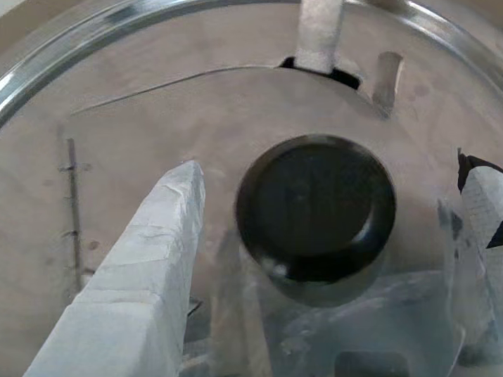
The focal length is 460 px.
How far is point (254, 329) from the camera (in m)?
0.121
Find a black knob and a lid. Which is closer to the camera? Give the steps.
Black knob: pixel (314, 207), depth ≈ 11.8 cm
Lid: pixel (141, 112), depth ≈ 16.9 cm
Comparison: 11.8 < 16.9
Closer to the camera: black knob
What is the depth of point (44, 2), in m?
0.191
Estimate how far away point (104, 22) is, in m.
0.181
